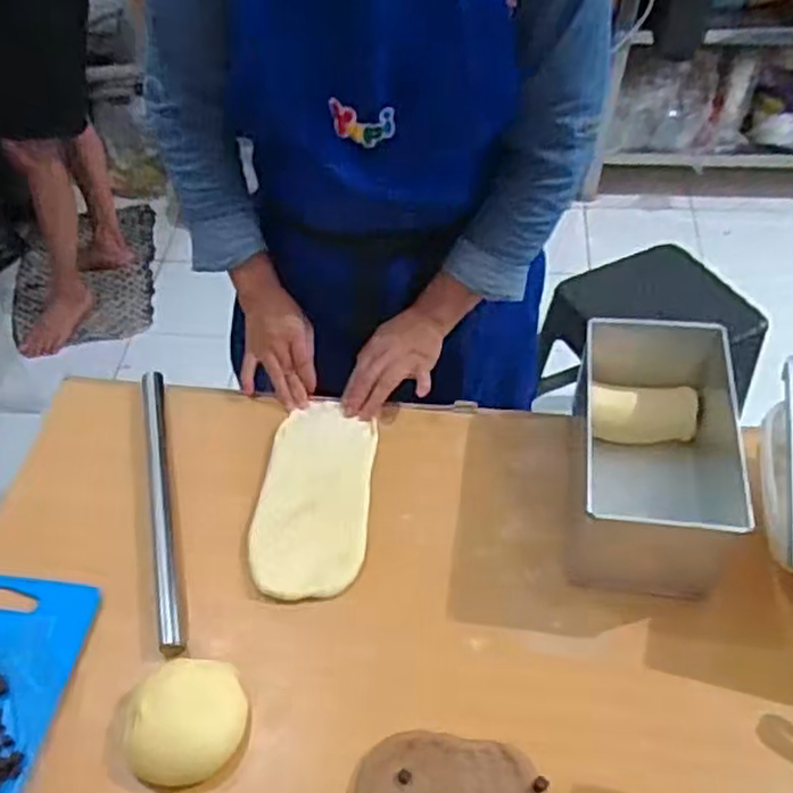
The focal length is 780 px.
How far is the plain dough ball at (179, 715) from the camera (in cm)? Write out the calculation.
Opposite edges: (184, 657), (184, 788)
Actual span ~ 11.1 cm
Span in pixels = 788 - 657 = 131 px
Distance from the camera = focal length * actual span / span in pixels = 780 * 11.1 / 131 = 66.1 cm
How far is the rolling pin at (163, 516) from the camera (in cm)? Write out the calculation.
Opposite edges: (150, 372), (173, 656)
Actual span ~ 29.5 cm
Span in pixels = sqrt((173 - 150)**2 + (656 - 372)**2) = 285 px
Distance from the camera = focal length * actual span / span in pixels = 780 * 29.5 / 285 = 80.7 cm
